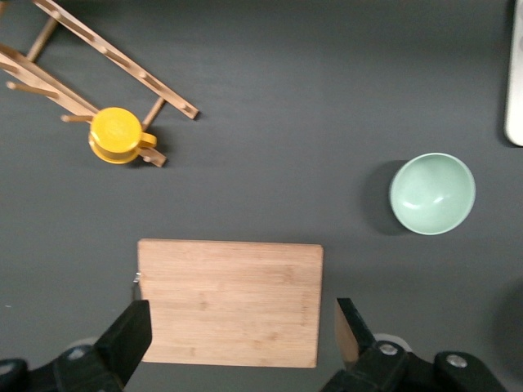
1. Measured only along the gripper's pointing direction, how far away from the fingertips is the wooden cutting board at <231, 302> (mm)?
Along where the gripper points, the separation between its tips and the wooden cutting board at <231, 302> is 406 mm.
2. How much do the fingers need to go left or right to get in line with the wooden cutting board at <231, 302> (mm)?
The lateral move that lines the hand up with the wooden cutting board at <231, 302> is 50 mm to the left.
